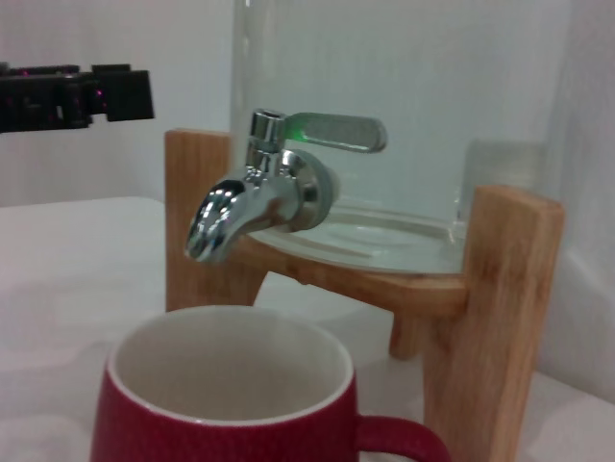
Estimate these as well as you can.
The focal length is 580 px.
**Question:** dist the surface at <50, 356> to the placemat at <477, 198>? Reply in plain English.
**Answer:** The camera can't see the placemat from here.

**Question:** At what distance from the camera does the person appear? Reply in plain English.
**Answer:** The camera can't see the person from here.

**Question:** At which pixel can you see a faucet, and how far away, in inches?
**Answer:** <264, 188>, 8.4 inches

